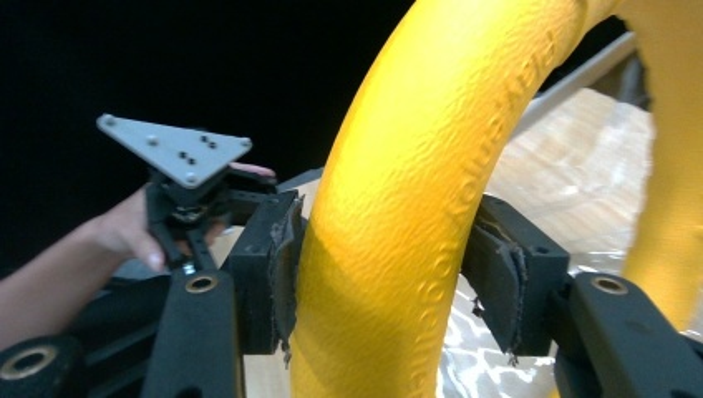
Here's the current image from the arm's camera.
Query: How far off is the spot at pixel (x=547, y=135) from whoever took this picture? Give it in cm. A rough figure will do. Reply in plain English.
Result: The spot at pixel (x=547, y=135) sits 47cm from the camera.
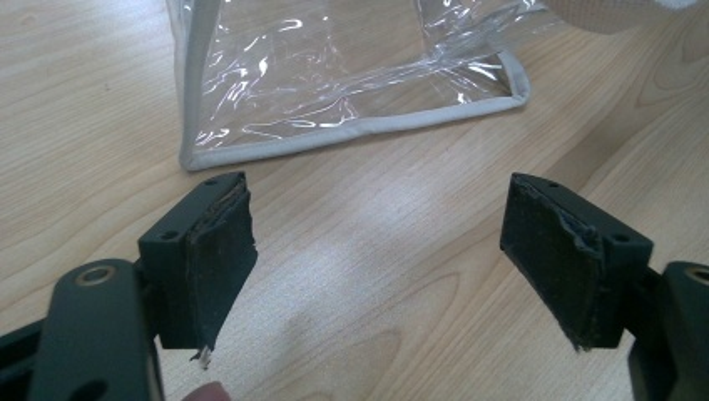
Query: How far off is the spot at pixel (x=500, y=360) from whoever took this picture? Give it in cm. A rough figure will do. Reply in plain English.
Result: The spot at pixel (x=500, y=360) sits 15cm from the camera.
